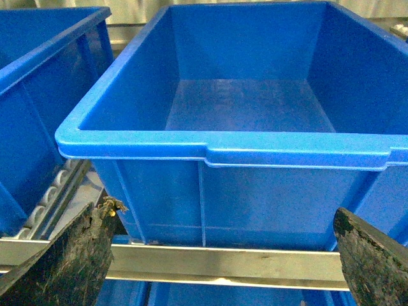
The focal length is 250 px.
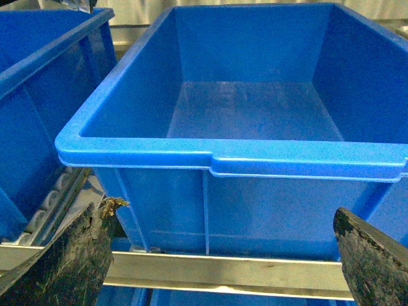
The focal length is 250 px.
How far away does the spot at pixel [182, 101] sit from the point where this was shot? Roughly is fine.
22 inches
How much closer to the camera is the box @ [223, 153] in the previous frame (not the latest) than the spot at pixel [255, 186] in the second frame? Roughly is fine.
1 inch
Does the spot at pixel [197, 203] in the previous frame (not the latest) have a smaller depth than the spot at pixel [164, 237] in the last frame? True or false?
true
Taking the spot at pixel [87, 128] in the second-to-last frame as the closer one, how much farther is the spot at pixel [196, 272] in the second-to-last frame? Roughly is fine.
3 inches
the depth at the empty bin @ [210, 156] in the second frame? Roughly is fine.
6 inches
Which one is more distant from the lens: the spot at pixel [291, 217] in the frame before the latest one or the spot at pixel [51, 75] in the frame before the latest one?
the spot at pixel [51, 75] in the frame before the latest one
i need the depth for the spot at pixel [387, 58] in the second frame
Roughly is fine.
13 inches
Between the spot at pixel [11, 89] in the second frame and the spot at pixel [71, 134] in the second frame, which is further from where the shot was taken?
the spot at pixel [11, 89] in the second frame
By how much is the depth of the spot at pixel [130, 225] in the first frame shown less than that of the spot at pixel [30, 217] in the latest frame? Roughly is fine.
3 inches
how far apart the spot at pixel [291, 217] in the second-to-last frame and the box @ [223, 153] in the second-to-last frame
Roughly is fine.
5 inches
